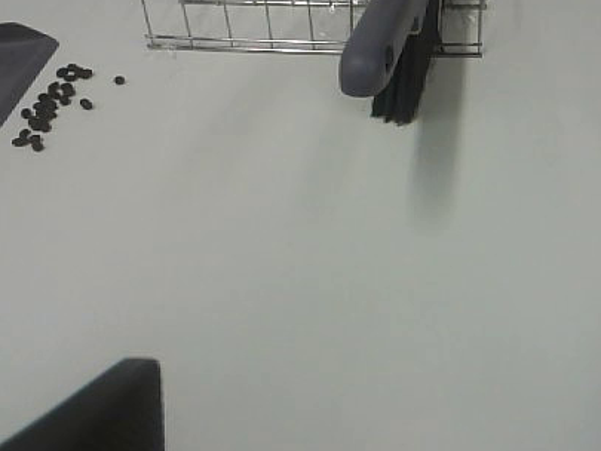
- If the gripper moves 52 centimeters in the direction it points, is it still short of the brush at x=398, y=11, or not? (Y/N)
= N.
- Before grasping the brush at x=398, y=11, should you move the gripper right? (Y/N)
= Y.
